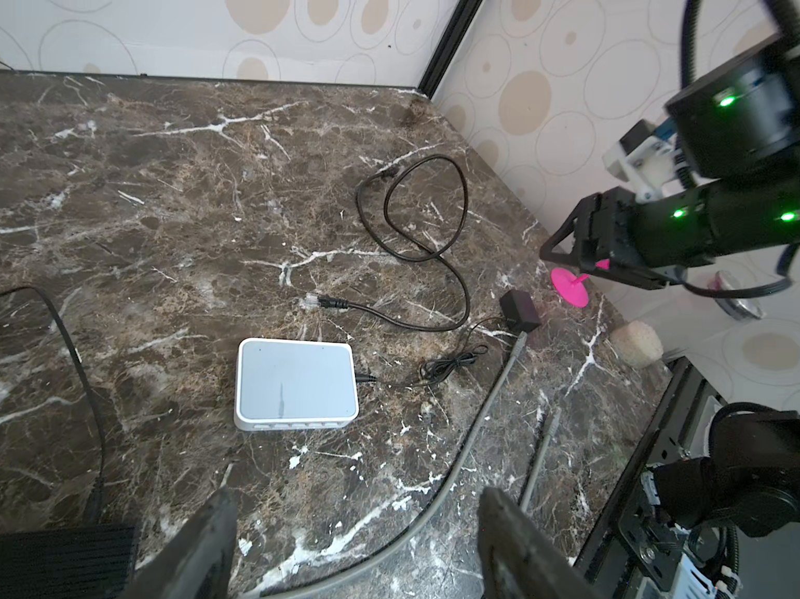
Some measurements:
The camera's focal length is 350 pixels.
If the black adapter were in the middle of the frame, which direction, right or left, would the camera turn to put the white switch there instead? -> left
To find the black adapter in the image after spotting the white switch, should I look left or right? -> right
Pulled directly away from the camera, would the black adapter lead the way ahead of the white switch? -> yes
Is it correct to say that the black adapter sits nearer to the camera than the white switch? -> no
